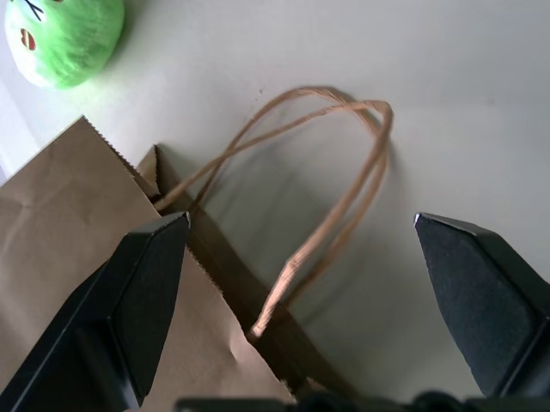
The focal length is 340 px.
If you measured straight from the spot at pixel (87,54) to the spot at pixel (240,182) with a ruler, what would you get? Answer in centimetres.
13.6 centimetres
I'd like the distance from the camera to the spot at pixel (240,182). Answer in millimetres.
181 millimetres
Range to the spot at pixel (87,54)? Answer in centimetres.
21.3 centimetres
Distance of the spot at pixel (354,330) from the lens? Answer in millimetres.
147 millimetres
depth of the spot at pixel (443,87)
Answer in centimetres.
13.2 centimetres
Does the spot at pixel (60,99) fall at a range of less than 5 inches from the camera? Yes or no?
no
